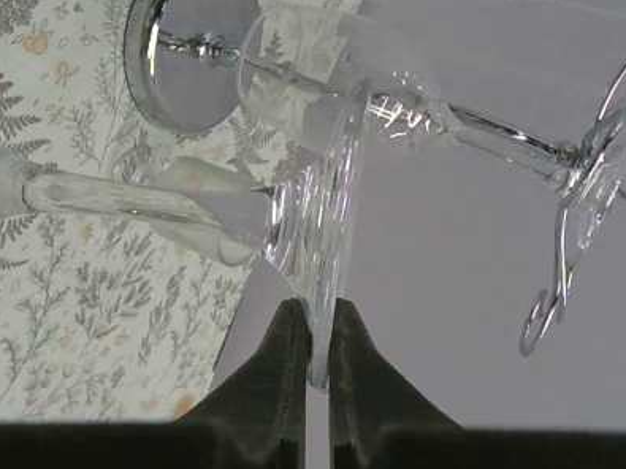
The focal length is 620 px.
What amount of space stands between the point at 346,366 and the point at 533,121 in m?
0.62

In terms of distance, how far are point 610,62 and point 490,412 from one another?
381mm

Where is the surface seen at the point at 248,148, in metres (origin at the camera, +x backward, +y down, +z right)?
(-0.639, -0.088, -0.066)

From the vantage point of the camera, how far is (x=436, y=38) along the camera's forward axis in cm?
67.7

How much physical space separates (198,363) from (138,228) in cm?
22.9

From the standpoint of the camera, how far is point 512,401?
63.2cm

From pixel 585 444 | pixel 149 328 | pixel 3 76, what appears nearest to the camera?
pixel 585 444

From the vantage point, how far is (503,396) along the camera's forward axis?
63.6 cm

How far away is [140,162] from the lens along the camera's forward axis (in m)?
0.51

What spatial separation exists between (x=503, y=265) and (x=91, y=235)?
0.41 meters

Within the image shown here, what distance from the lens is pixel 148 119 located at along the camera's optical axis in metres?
0.50

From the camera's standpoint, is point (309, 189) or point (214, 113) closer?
point (309, 189)

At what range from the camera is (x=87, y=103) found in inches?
17.50

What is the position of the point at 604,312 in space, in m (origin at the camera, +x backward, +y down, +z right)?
(-0.604, 0.077, 0.287)

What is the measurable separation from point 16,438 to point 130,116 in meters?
0.48

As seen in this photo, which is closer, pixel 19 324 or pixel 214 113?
pixel 19 324

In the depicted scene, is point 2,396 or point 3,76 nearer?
point 3,76

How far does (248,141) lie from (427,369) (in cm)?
30.9

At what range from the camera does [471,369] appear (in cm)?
65.3

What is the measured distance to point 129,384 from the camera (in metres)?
0.61

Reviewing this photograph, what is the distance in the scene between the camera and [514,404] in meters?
0.63

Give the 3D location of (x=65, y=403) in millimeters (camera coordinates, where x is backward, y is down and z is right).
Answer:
(-537, 145, -212)

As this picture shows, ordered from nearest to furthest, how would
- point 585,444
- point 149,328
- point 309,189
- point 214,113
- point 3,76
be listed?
point 585,444, point 309,189, point 3,76, point 214,113, point 149,328
